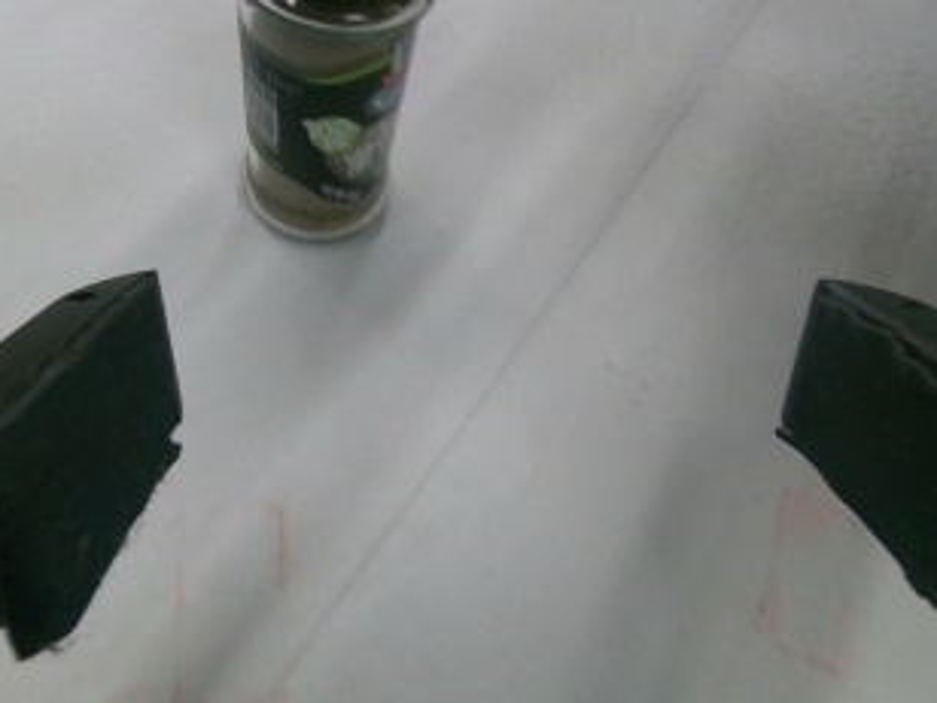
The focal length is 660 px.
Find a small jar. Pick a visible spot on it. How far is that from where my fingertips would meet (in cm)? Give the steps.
Where the fingertips would meet: at (470, 336), depth ≈ 10.8 cm
Small jar: at (320, 47), depth ≈ 12.5 cm
Forward = object depth − fingertip depth = 12.5 − 10.8 = 1.7 cm
Right of the fingertips ≈ -2.8 cm
Down from the fingertips ≈ -5.6 cm
Straight-line distance = √(forward² + right² + down²) = √(1.7² + (-2.8)² + (-5.6)²) = 6.5 cm
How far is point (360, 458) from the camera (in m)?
0.17
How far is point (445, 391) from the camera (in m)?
0.18
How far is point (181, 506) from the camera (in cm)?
15.4
